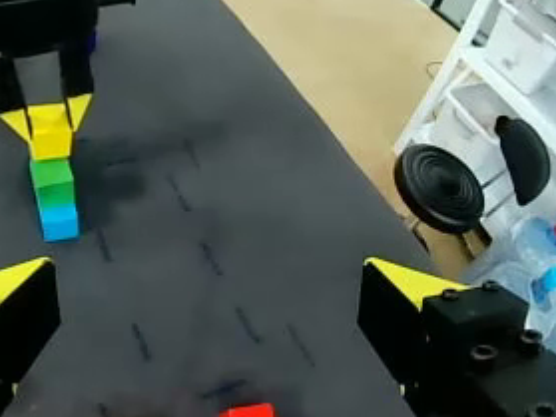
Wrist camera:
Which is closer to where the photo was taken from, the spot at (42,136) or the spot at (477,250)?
spot at (42,136)

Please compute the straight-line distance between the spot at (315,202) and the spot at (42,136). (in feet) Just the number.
0.9

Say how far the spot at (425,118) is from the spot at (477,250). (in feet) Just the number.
1.8

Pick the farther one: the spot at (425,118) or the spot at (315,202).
spot at (425,118)

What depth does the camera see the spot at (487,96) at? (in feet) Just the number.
4.9

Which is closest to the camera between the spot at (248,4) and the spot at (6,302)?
spot at (6,302)

